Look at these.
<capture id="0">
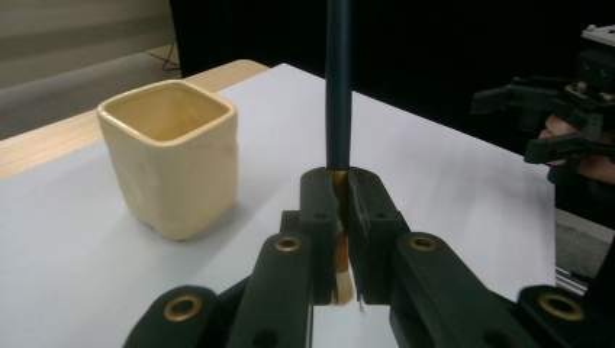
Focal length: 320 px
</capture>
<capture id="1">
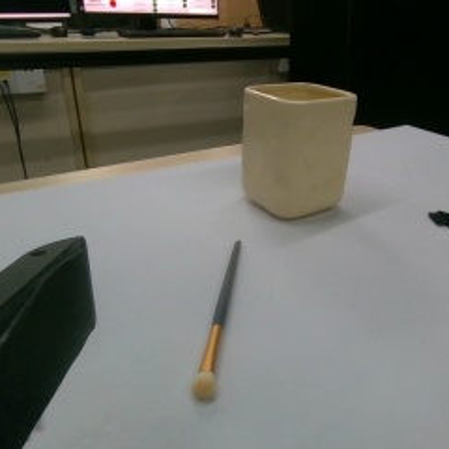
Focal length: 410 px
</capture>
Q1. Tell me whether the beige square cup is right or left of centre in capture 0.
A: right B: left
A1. B

